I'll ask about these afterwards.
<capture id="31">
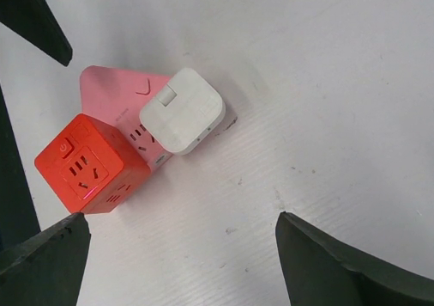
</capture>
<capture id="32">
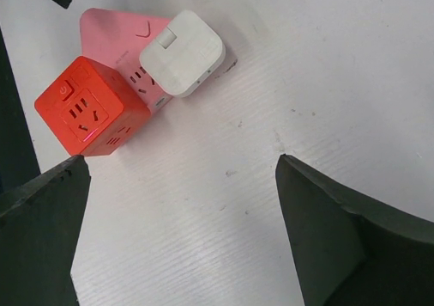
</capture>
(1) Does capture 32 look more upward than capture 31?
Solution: no
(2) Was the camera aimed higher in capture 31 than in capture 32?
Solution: yes
